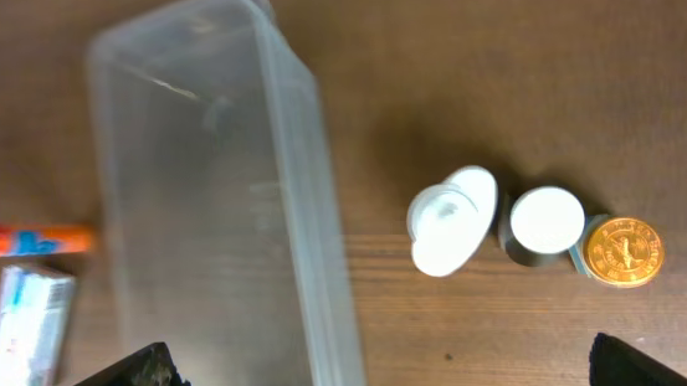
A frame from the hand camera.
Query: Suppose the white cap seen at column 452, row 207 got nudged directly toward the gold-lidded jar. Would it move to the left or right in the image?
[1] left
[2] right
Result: 2
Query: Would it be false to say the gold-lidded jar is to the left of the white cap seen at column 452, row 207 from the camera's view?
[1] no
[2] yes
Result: 2
